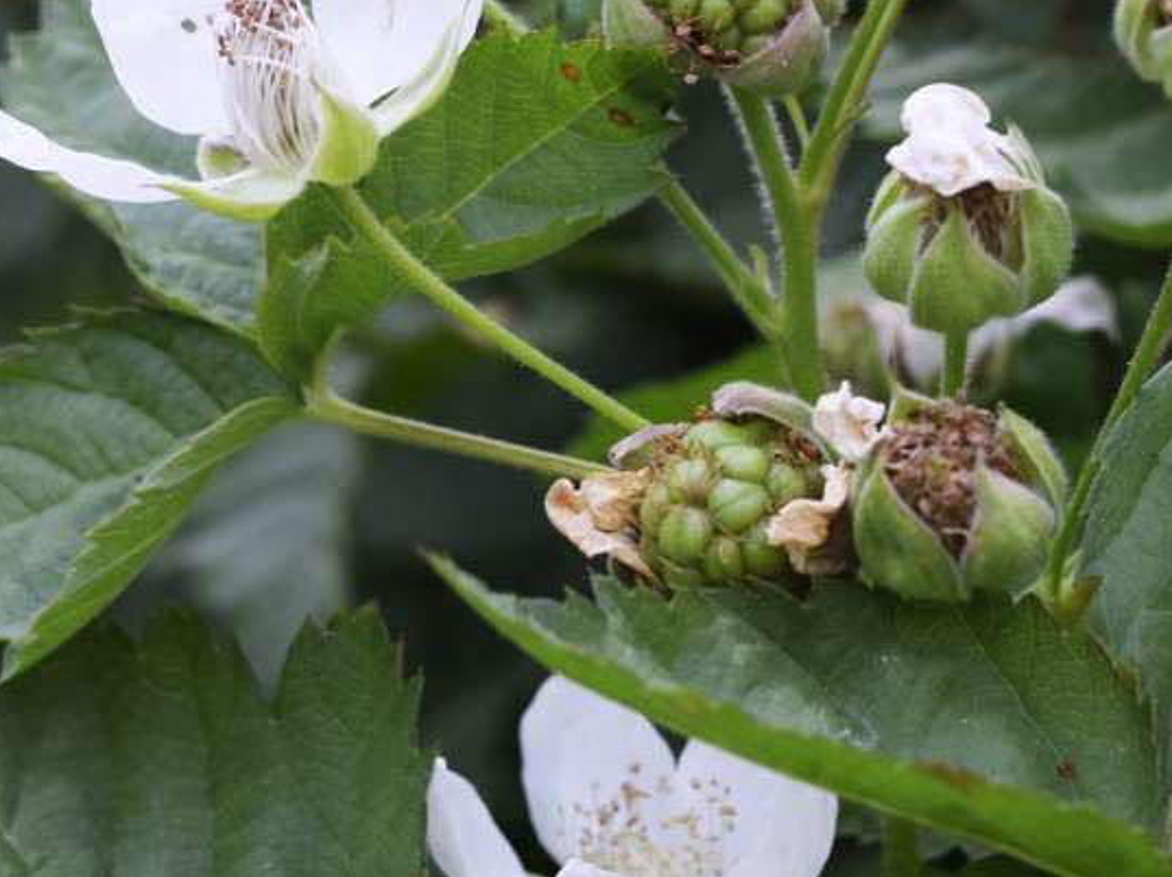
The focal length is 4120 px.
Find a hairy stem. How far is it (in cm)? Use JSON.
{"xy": [476, 315], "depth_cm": 22.8}
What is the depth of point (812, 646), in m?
0.215
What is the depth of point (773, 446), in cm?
21.9
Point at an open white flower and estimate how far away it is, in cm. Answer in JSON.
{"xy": [271, 57], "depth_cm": 22.9}
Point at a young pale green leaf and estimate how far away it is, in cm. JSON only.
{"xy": [882, 707], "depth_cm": 21.2}
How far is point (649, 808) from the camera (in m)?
0.251
